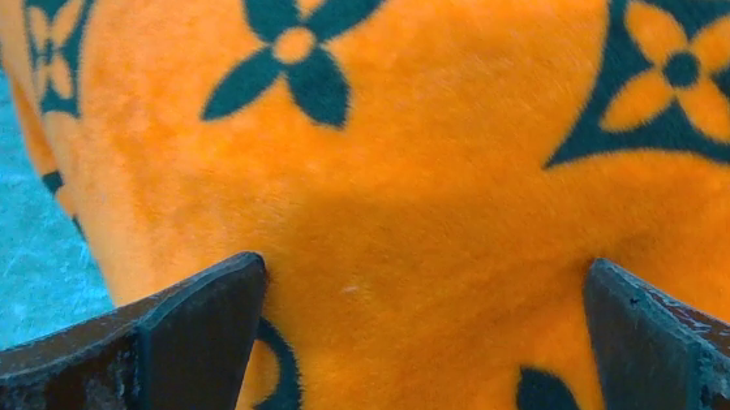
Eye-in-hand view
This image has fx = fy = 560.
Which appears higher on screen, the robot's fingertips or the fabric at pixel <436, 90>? the fabric at pixel <436, 90>
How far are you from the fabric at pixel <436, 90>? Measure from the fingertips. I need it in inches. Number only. 1.9
